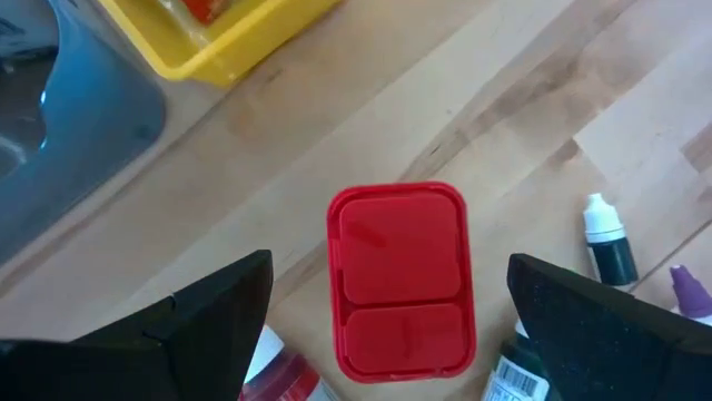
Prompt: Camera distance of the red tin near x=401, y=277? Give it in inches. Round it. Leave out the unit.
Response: 5

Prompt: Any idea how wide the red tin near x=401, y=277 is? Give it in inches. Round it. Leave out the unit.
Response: 2

